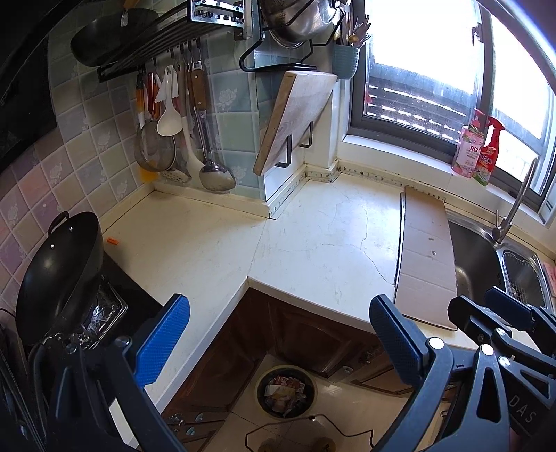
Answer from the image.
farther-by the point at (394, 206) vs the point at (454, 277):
22 centimetres
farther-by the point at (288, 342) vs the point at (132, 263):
19 centimetres
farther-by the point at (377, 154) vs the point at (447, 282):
29 centimetres
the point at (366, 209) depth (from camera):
58 centimetres
